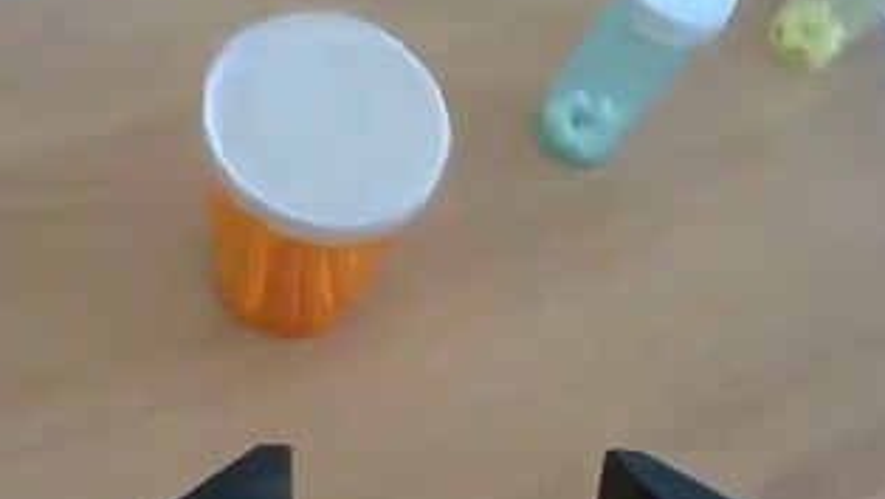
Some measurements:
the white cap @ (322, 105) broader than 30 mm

Yes

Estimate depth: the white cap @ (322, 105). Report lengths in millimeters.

Around 168 mm

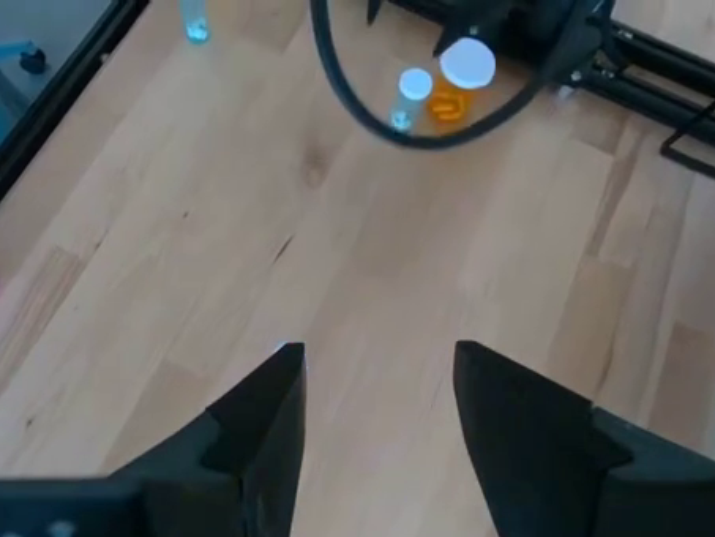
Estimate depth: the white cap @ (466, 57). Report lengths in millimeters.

Around 425 mm

